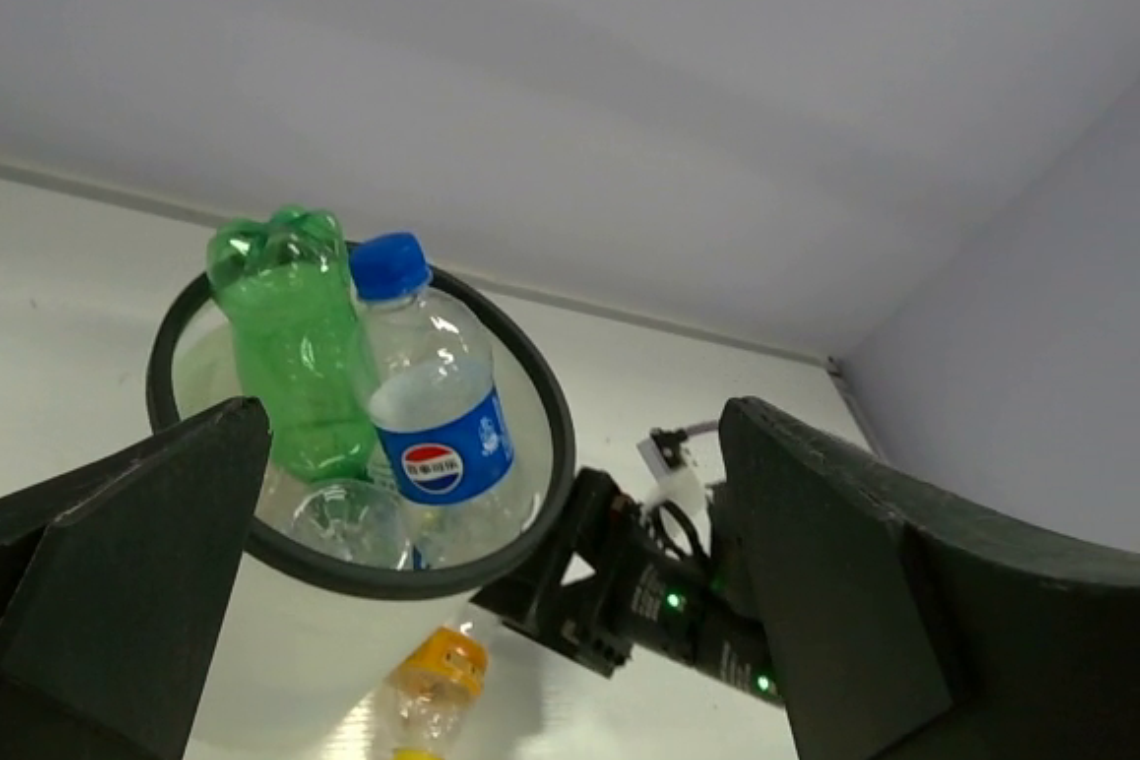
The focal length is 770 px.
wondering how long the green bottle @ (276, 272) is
114 millimeters
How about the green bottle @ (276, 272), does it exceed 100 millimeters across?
No
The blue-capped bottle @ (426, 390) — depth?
315 millimeters
